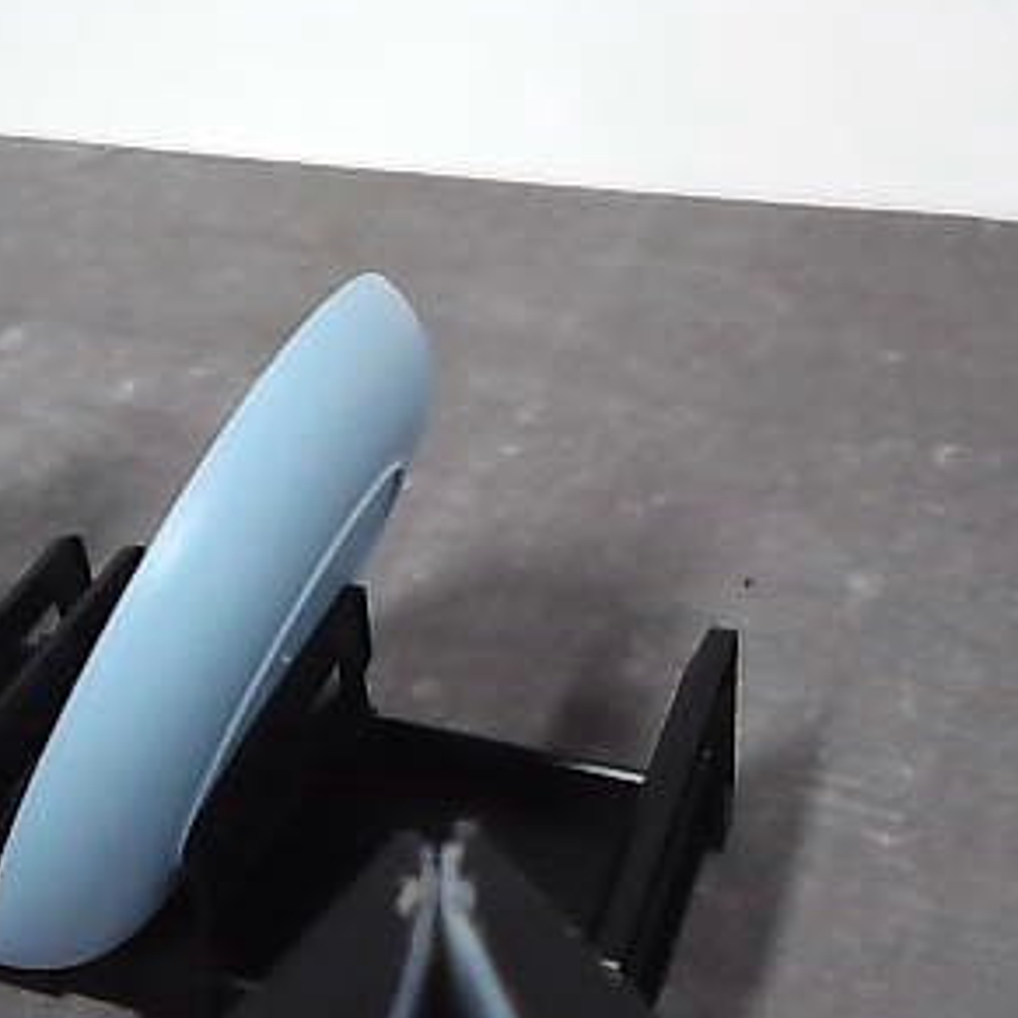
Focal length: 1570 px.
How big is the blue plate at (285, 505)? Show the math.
True span: about 17.9 cm
Edges: (13, 963), (405, 304)
Apparent span = sqrt((405 - 13)^2 + (963 - 304)^2) = 767 px
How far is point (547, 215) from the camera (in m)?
0.789
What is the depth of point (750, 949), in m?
0.441
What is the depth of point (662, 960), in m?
0.430
